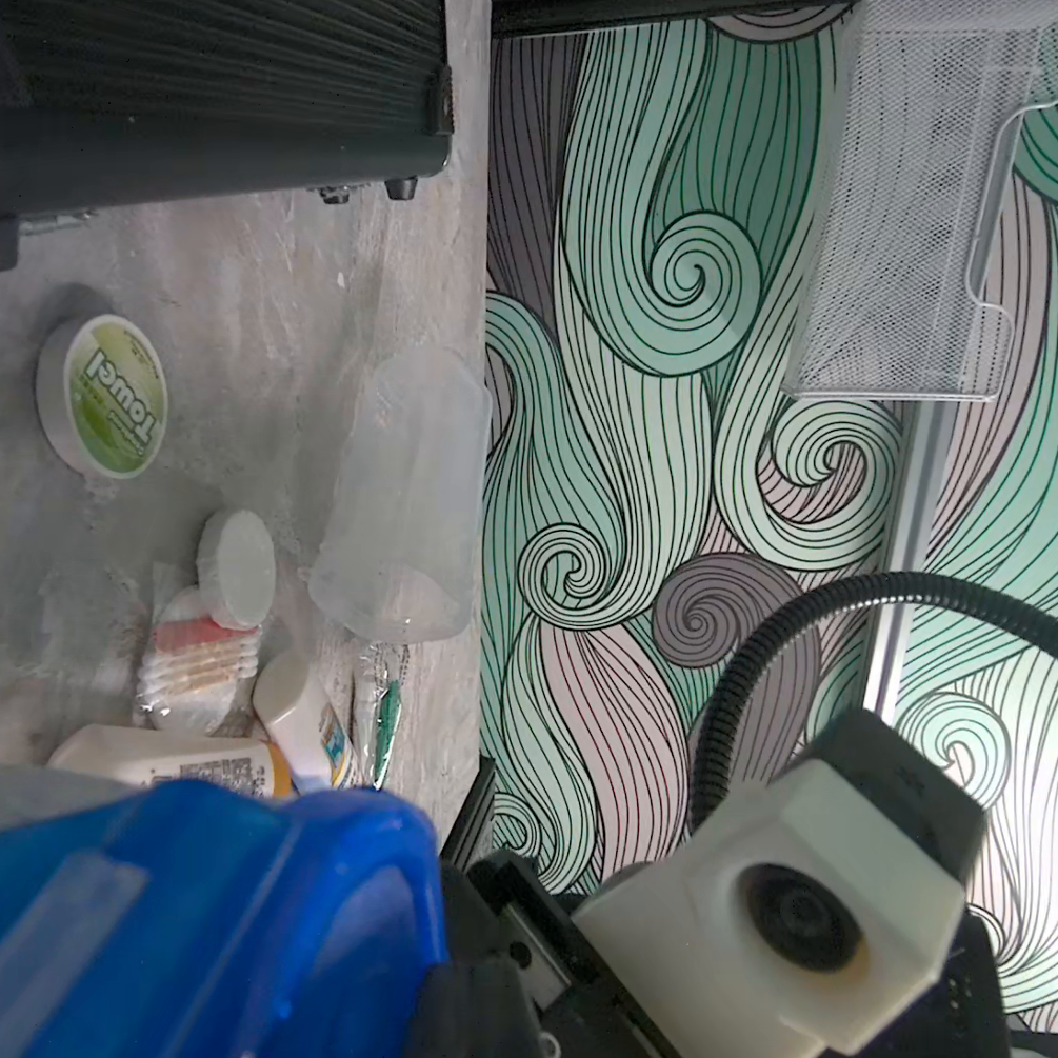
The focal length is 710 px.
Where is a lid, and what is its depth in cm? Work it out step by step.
Position in the image: (234, 559)
Edges: (236, 510), (236, 627)
Size in the image = 627 − 510 = 117 px
True size ≈ 4.3 cm
Distance = focal length × true size / size in the image = 710 × 4.3 / 117 = 26.1 cm
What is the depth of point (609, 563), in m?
0.778
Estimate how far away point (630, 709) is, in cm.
81.7
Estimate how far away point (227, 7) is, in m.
0.168
